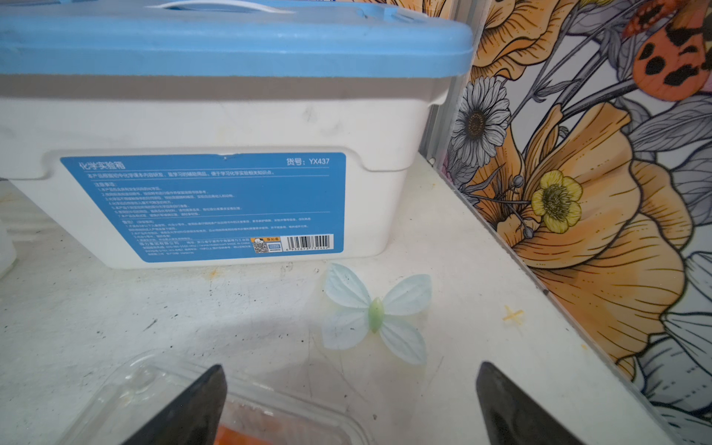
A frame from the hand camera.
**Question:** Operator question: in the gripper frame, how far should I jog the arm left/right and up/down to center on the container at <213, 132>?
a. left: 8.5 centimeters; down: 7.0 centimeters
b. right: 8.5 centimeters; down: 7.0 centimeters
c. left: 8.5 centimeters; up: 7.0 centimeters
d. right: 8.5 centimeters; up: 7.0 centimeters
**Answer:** c

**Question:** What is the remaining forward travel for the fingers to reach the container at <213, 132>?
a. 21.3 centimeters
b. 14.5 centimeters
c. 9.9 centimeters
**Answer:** c

